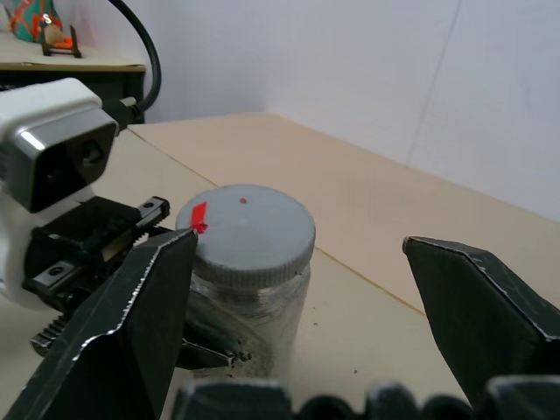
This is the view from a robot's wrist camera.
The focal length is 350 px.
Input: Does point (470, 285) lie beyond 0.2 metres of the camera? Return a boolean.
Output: False
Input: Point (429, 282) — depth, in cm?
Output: 8.9 centimetres
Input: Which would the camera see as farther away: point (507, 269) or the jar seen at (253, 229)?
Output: The jar seen at (253, 229)
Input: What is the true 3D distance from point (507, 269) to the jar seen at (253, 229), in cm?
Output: 7.6 centimetres
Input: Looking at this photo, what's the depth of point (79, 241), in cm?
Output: 14.7 centimetres
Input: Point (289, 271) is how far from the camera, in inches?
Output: 4.5 inches
